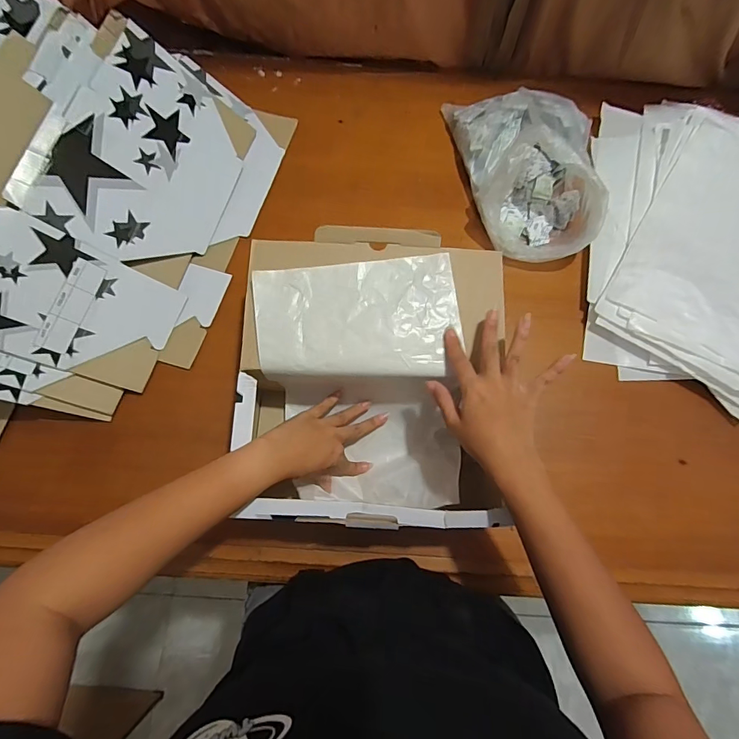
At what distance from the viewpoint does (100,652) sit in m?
1.058

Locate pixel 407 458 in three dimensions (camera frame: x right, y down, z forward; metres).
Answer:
(0.046, 0.107, 0.486)

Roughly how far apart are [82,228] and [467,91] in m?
0.593

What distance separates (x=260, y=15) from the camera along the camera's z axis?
59.6cm

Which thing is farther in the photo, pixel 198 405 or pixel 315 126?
pixel 315 126

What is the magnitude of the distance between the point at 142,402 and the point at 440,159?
0.543 meters

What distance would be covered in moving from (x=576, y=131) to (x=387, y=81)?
1.003ft

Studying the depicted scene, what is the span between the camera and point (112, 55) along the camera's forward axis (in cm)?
46.8

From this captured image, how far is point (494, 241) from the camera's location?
556 millimetres

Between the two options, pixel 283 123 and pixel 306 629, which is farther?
pixel 283 123

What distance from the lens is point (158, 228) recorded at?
1.708 feet

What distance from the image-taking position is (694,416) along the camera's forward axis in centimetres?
51.1

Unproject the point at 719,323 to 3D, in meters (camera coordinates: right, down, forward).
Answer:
(0.434, -0.057, 0.503)

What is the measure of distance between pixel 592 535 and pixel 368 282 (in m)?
0.394

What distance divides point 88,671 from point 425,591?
3.646ft

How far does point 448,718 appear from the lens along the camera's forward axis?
0.385 metres

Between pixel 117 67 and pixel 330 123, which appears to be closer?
pixel 117 67

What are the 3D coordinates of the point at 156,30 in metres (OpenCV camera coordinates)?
(-0.371, -0.590, 0.708)

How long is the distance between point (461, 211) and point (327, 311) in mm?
295

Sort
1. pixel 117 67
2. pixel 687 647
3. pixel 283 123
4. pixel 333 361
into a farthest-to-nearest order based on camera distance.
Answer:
pixel 687 647 > pixel 283 123 > pixel 117 67 > pixel 333 361

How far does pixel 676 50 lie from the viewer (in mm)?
575

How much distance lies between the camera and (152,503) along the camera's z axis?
318 mm

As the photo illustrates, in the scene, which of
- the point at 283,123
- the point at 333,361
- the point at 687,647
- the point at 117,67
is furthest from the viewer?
the point at 687,647
